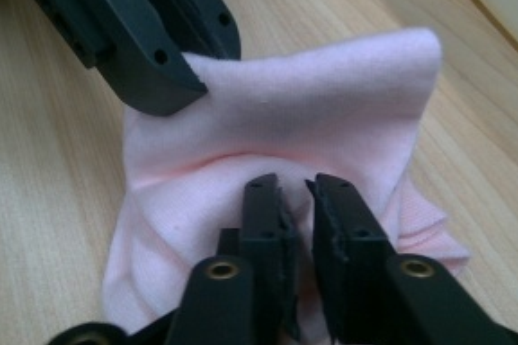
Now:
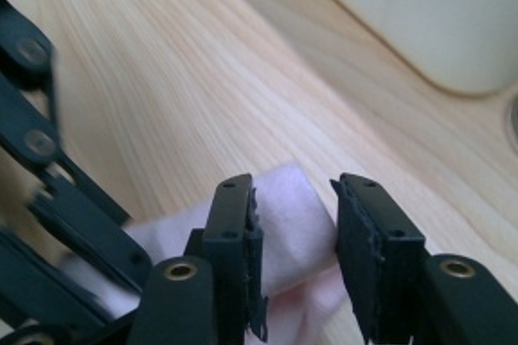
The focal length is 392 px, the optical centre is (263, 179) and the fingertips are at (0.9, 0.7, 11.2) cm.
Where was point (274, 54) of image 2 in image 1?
out of view
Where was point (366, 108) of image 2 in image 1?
[451, 68]
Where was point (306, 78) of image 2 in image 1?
[389, 24]
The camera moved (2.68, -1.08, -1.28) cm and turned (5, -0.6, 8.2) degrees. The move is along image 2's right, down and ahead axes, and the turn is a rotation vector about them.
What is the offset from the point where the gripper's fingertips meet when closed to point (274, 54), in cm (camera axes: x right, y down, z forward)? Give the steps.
Match in image 1: out of view, so can't triangulate
Estimated depth ≈ 19.2 cm
Right of the camera = (x - centre x) · depth / focal length = (274 - 263) · 19.2 / 392 = 0.5 cm
Down from the camera = (y - centre y) · depth / focal length = (54 - 179) · 19.2 / 392 = -6.1 cm
Offset = (right, down, depth) - fingertips = (0.5, -6.1, 19.2) - (0.9, 0.7, 11.2) = (-0.4, -6.8, 8.0) cm
Would the fingertips close on that exact spot? no
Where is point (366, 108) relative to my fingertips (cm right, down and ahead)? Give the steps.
Match in image 1: (451, 68)
Lens distortion: small
With the camera's turn undone = (451, 68) rotated by (-5, 0.6, -8.2) degrees = (437, 78)
Parallax in x = 437 - 366 = 71 px
Pixels from centre = 437 - 263 = 174 px
Depth = (focal length · move right - pixels from centre · move ahead) / parallax = (392 · 2.68 - 174 · (-1.28)) / 71 = (1050.56 - (-222.72)) / 71 = 1273.28 / 71 = 17.9 cm
Right of the camera = (x - centre x) · depth / focal length = (366 - 263) · 17.9 / 392 = 4.7 cm
Down from the camera = (y - centre y) · depth / focal length = (108 - 179) · 17.9 / 392 = -3.2 cm
Offset = (right, down, depth) - fingertips = (4.7, -3.2, 17.9) - (0.9, 0.7, 11.2) = (3.8, -3.9, 6.7) cm
Would the fingertips close on that exact spot? no
